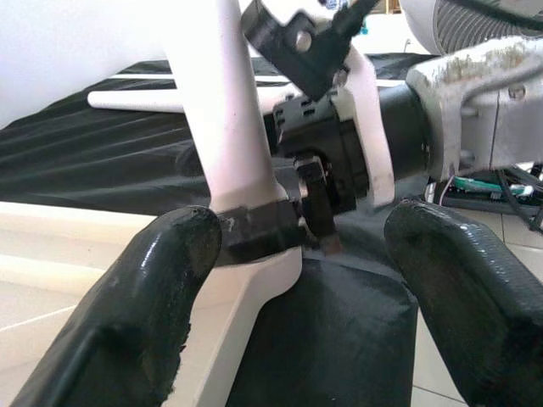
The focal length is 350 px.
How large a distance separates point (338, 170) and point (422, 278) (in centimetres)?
7.2

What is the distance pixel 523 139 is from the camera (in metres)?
0.14

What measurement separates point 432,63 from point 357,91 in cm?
3.8

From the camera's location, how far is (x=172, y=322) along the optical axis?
0.222 feet

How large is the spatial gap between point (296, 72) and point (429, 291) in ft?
0.30

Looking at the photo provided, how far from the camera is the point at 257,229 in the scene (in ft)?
0.49

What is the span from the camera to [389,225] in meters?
0.10

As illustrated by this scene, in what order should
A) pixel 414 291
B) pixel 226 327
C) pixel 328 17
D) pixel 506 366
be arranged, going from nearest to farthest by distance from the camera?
pixel 506 366
pixel 414 291
pixel 328 17
pixel 226 327

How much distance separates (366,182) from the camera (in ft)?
0.49

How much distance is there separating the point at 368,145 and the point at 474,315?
3.46 inches

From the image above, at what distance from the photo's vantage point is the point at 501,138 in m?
0.14

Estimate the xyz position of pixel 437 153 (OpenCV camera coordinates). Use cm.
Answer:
(6.9, -2.2, 14.7)

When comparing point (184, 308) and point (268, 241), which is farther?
point (268, 241)

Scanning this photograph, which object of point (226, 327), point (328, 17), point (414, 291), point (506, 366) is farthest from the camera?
point (226, 327)

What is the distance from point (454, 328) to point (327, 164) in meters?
0.09

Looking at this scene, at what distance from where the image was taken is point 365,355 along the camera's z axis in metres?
0.20

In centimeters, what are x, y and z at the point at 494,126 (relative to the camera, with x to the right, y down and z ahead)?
(8.7, -3.1, 13.6)

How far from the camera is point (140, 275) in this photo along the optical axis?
6.3 cm

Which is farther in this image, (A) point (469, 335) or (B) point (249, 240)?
(B) point (249, 240)

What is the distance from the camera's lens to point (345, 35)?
4.84 inches

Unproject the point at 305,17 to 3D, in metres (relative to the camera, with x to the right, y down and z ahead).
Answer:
(0.011, -0.067, 0.123)

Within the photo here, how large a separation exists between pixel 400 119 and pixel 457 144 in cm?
2.5

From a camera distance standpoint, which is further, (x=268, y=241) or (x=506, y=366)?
(x=268, y=241)
